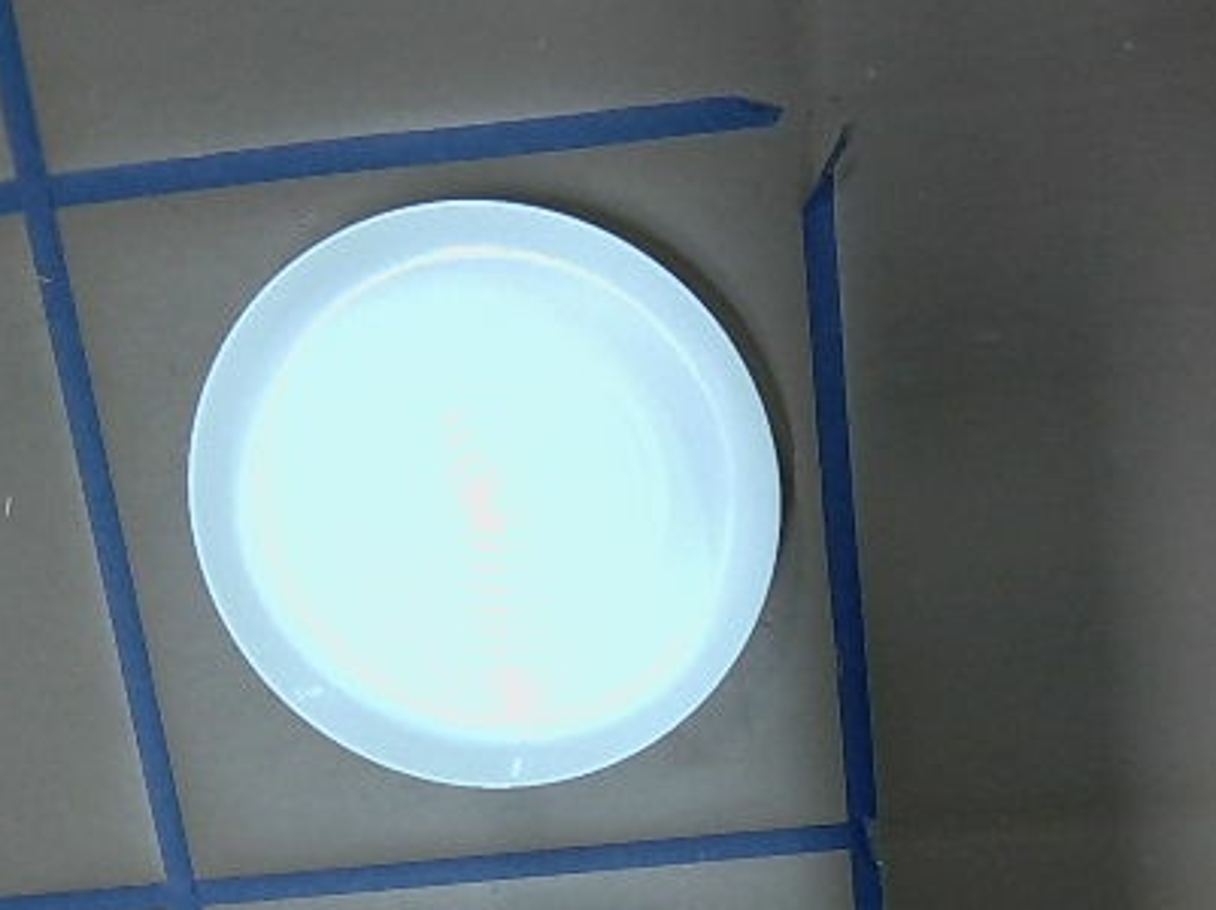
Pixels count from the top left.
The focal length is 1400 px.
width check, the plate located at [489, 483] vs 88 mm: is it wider yes
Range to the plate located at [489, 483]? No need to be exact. Roughly 45 cm.
